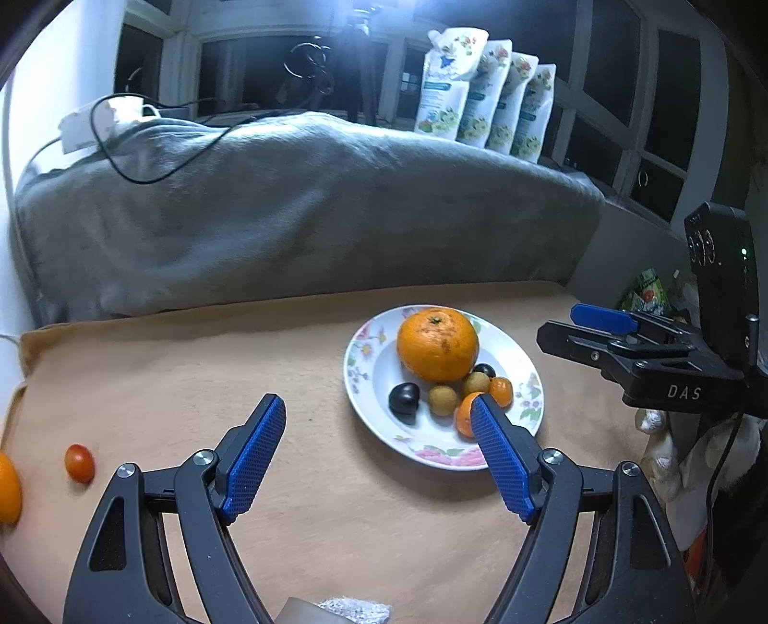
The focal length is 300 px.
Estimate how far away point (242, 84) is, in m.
0.67
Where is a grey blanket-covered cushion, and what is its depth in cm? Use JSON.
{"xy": [310, 202], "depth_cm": 24.3}
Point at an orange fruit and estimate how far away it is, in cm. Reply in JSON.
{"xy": [438, 345], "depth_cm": 23.2}
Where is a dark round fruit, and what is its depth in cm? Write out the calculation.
Position in the image: (403, 397)
Edge pixels: (402, 414), (406, 382)
Apparent size = √((406 − 402)² + (414 − 382)²) = 32 px
Actual size ≈ 2.6 cm
Distance = focal length × actual size ÷ apparent size = 300 × 2.6 ÷ 32 = 24.4 cm
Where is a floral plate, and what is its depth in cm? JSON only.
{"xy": [427, 438], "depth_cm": 21.2}
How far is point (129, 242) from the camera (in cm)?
20.1
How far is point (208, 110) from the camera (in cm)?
68.7
